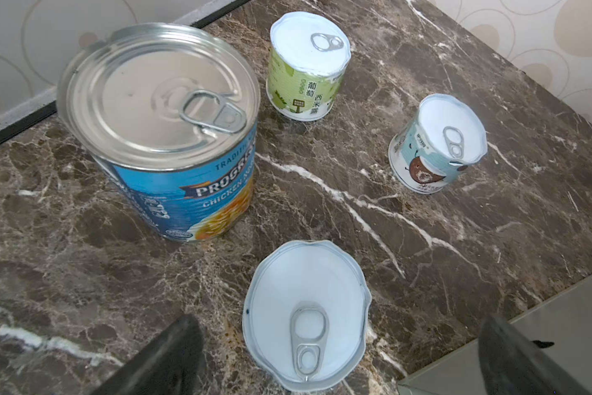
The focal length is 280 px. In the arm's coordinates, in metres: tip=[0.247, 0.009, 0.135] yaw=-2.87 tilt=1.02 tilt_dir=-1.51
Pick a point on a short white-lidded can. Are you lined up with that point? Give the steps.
Short white-lidded can: pixel (307, 320)
Going straight down, the gripper lands at: (294, 340)
Error right in the picture ≈ 0.007 m
Error up in the picture ≈ 0.010 m
Picture right, in the arm's axes = (cos(yaw), sin(yaw)) = (cos(-2.87), sin(-2.87)) = (-0.963, -0.268)
Picture up, in the arm's axes = (-sin(yaw), cos(yaw)) = (0.268, -0.963)
Move = error right · picture right + error up · picture up = 0.007 · (-0.963, -0.268) + 0.010 · (0.268, -0.963) = (-0.004, -0.012) m
Target = tip + move = (0.247, 0.009) + (-0.004, -0.012) = (0.243, -0.003) m
Length of the move = √((-0.004)² + (-0.012)²) = 0.013 m
Lined up (within 0.02 m)? 0.013 < 0.02, so yes
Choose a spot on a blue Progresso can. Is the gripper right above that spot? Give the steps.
Blue Progresso can: pixel (166, 118)
Going straight down, the gripper lands at: (294, 340)
Error right in the picture ≈ -0.077 m
Error up in the picture ≈ 0.088 m
Picture right, in the arm's axes = (cos(yaw), sin(yaw)) = (cos(-2.87), sin(-2.87)) = (-0.963, -0.268)
Picture up, in the arm's axes = (-sin(yaw), cos(yaw)) = (0.268, -0.963)
Move = error right · picture right + error up · picture up = -0.077 · (-0.963, -0.268) + 0.088 · (0.268, -0.963) = (0.098, -0.064) m
Target = tip + move = (0.247, 0.009) + (0.098, -0.064) = (0.345, -0.055) m
Length of the move = √(0.098² + (-0.064)²) = 0.117 m
Lined up (within 0.02 m)? 0.117 ≥ 0.02, so no
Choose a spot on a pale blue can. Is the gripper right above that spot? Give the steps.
Pale blue can: pixel (437, 144)
Going straight down, the gripper lands at: (294, 340)
Error right in the picture ≈ 0.118 m
Error up in the picture ≈ 0.141 m
Picture right, in the arm's axes = (cos(yaw), sin(yaw)) = (cos(-2.87), sin(-2.87)) = (-0.963, -0.268)
Picture up, in the arm's axes = (-sin(yaw), cos(yaw)) = (0.268, -0.963)
Move = error right · picture right + error up · picture up = 0.118 · (-0.963, -0.268) + 0.141 · (0.268, -0.963) = (-0.076, -0.167) m
Target = tip + move = (0.247, 0.009) + (-0.076, -0.167) = (0.171, -0.158) m
Length of the move = √((-0.076)² + (-0.167)²) = 0.183 m
Lined up (within 0.02 m)? 0.183 ≥ 0.02, so no
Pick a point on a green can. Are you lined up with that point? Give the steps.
Green can: pixel (309, 66)
Going straight down, the gripper lands at: (294, 340)
Error right in the picture ≈ -0.001 m
Error up in the picture ≈ 0.195 m
Picture right, in the arm's axes = (cos(yaw), sin(yaw)) = (cos(-2.87), sin(-2.87)) = (-0.963, -0.268)
Picture up, in the arm's axes = (-sin(yaw), cos(yaw)) = (0.268, -0.963)
Move = error right · picture right + error up · picture up = -0.001 · (-0.963, -0.268) + 0.195 · (0.268, -0.963) = (0.053, -0.188) m
Target = tip + move = (0.247, 0.009) + (0.053, -0.188) = (0.300, -0.179) m
Length of the move = √(0.053² + (-0.188)²) = 0.195 m
Lined up (within 0.02 m)? 0.195 ≥ 0.02, so no
